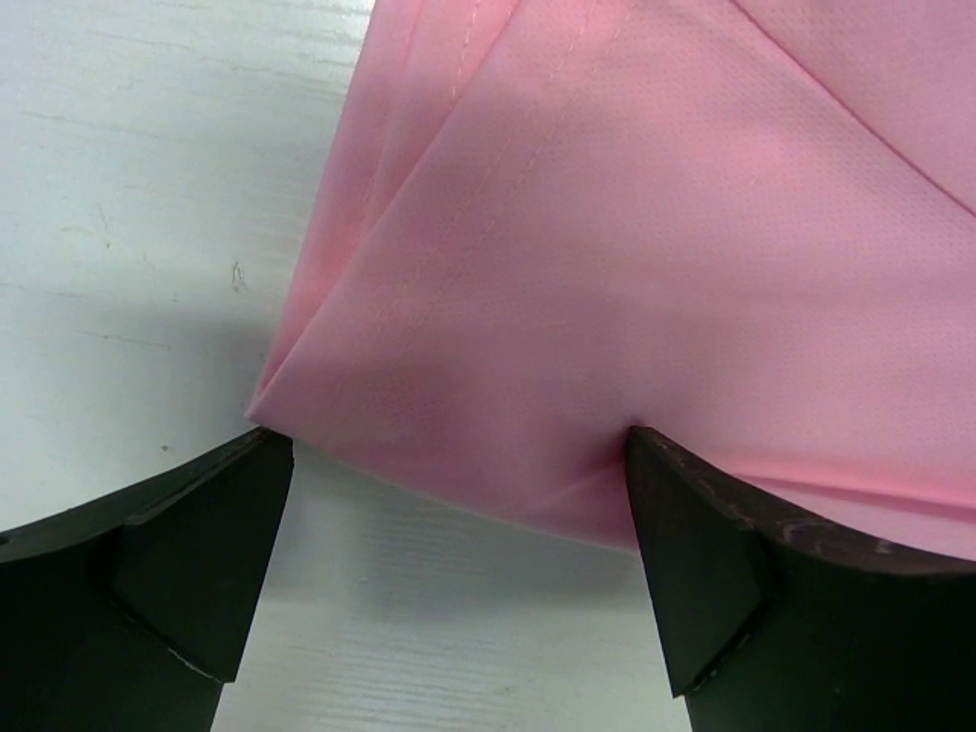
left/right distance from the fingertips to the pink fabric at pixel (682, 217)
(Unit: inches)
Right 2.0 in
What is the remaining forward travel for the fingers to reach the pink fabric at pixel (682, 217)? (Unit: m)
0.027 m
